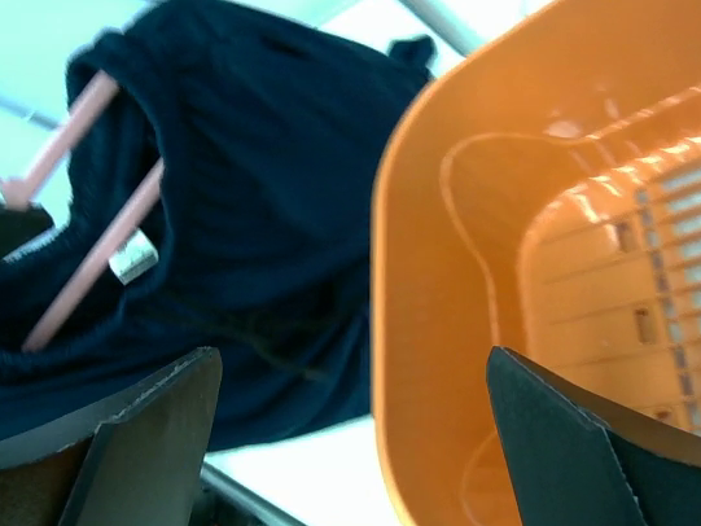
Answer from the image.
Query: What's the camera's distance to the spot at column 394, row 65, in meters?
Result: Roughly 0.473 m
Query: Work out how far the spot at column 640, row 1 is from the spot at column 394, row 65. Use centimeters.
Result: Roughly 24.9 cm
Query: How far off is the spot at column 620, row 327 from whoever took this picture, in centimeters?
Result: Roughly 32.3 cm
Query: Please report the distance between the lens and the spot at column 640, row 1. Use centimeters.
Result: Roughly 25.2 cm
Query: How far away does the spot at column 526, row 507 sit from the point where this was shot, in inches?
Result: Roughly 4.4 in
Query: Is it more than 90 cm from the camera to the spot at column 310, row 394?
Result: No
